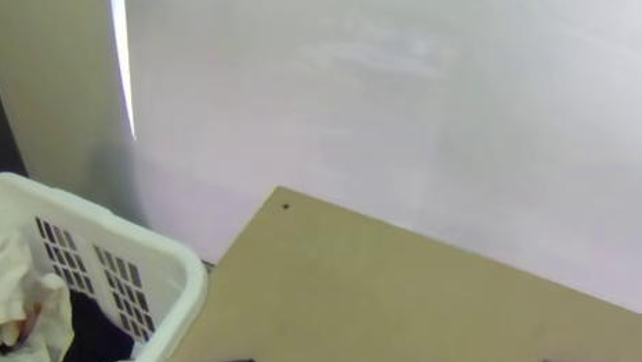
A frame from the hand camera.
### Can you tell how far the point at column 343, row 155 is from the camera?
Looks like 63.0 cm.

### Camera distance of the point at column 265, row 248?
Maybe 46.5 cm.

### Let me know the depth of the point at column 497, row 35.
45.4 cm or so.

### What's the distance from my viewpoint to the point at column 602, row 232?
The depth is 51.3 cm.

